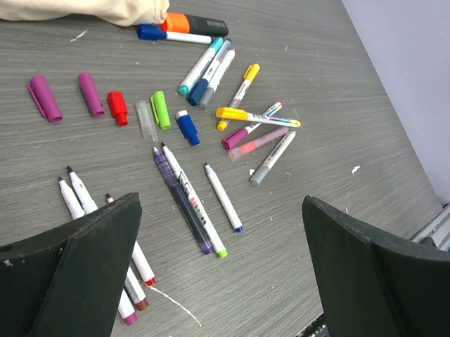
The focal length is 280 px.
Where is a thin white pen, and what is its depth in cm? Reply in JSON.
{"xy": [227, 205], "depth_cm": 30.1}
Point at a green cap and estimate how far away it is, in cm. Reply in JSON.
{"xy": [157, 100], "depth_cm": 29.5}
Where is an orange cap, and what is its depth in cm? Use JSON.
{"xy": [177, 22], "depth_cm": 34.1}
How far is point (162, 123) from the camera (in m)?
0.292
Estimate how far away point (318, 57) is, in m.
0.543
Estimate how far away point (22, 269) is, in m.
0.062
